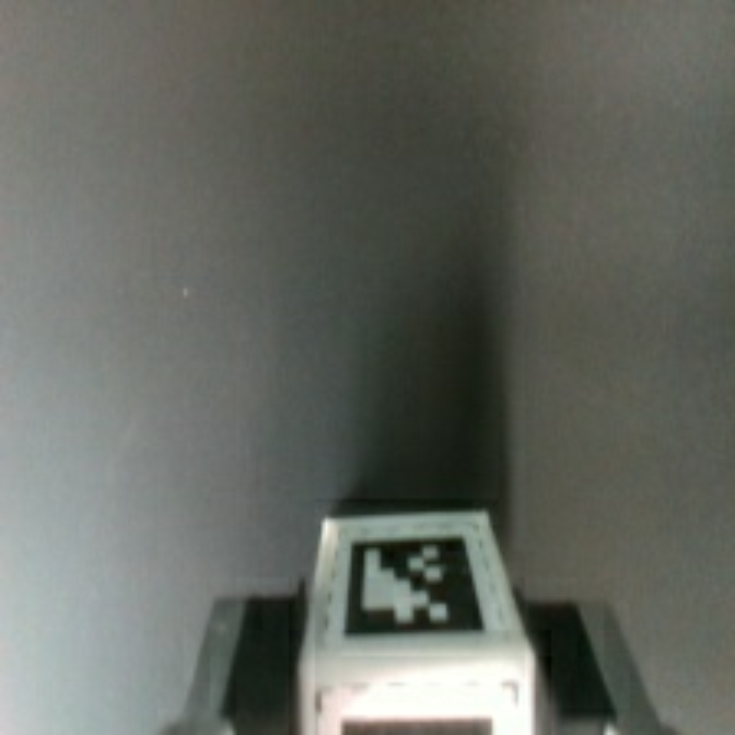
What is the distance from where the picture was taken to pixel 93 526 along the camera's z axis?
100 millimetres

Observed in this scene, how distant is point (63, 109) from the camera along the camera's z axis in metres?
0.09

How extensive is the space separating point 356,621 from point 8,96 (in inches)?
3.18

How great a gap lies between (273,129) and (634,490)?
0.247ft

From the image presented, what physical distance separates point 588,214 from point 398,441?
41 mm

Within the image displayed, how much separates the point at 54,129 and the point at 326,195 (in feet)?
0.16

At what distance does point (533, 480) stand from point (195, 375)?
6.4 centimetres

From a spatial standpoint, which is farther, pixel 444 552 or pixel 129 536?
pixel 129 536

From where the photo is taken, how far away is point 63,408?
0.320ft

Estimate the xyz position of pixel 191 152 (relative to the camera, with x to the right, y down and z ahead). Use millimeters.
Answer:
(-32, -21, 92)

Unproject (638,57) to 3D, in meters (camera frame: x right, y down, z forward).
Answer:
(0.045, -0.029, 0.088)

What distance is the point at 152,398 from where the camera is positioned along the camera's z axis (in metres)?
0.10

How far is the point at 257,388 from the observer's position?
96 millimetres

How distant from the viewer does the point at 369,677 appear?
0.06m

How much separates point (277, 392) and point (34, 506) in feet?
0.16

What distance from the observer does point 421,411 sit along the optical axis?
0.10 metres

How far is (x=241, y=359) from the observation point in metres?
0.10

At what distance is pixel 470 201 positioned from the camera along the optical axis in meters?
0.09

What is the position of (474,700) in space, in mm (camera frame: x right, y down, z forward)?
(12, 23, 64)
